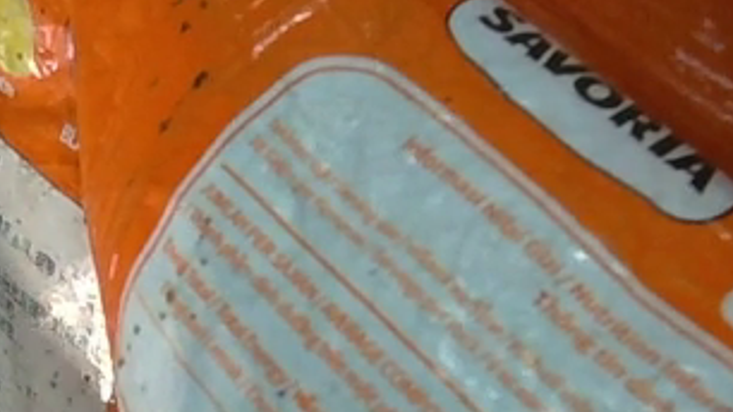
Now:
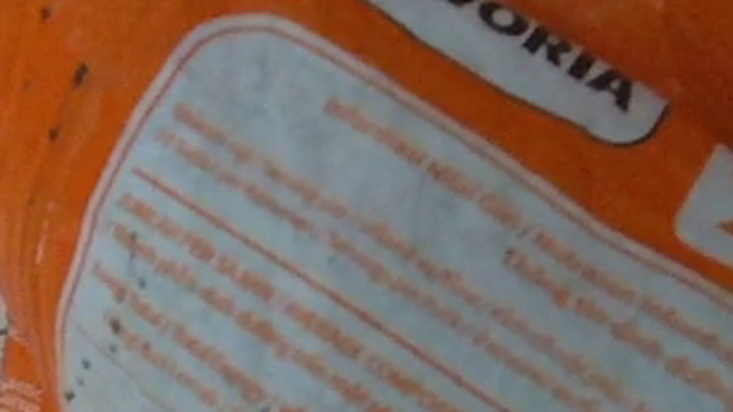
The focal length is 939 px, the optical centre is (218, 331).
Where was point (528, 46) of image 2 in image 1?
moved
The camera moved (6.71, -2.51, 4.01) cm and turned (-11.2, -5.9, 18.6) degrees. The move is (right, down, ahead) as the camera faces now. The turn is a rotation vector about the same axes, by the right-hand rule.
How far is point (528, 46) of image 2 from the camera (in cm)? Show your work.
In image 1: it moved, so can't triangulate
Depth ≈ 5.5 cm
